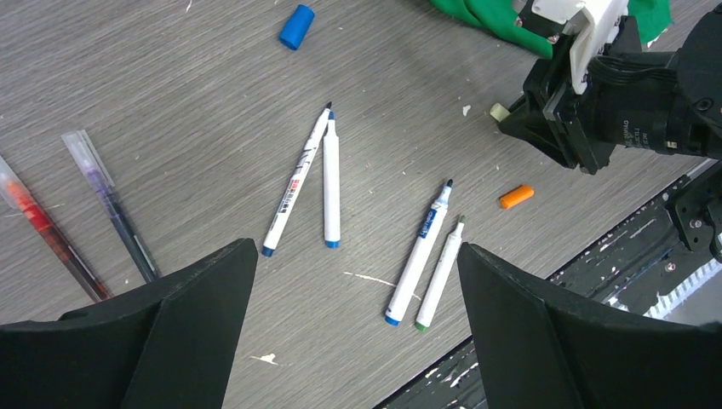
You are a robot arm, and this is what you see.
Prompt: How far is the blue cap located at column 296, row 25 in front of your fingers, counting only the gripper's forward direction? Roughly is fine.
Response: That'd be 20 cm.

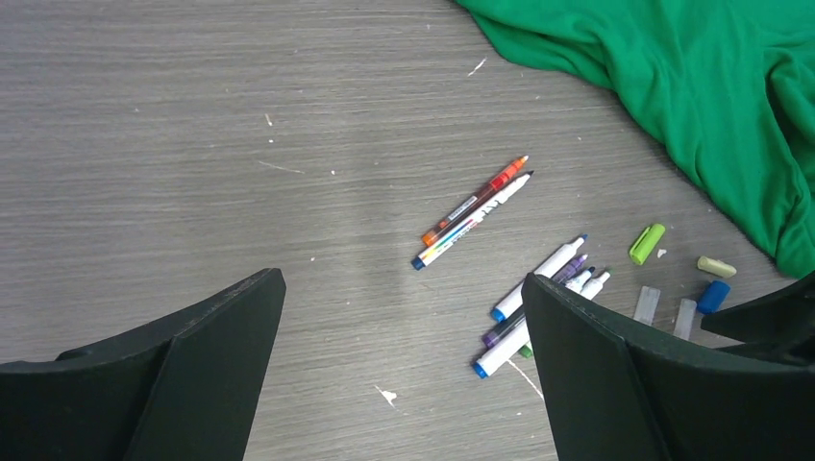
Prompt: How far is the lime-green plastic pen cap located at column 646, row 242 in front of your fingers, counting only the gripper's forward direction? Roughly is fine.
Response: That'd be 15 cm.

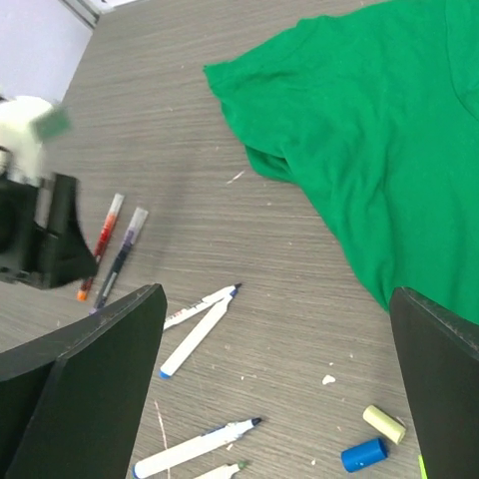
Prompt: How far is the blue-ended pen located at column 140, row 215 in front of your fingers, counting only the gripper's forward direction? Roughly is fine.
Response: That'd be 29 cm.

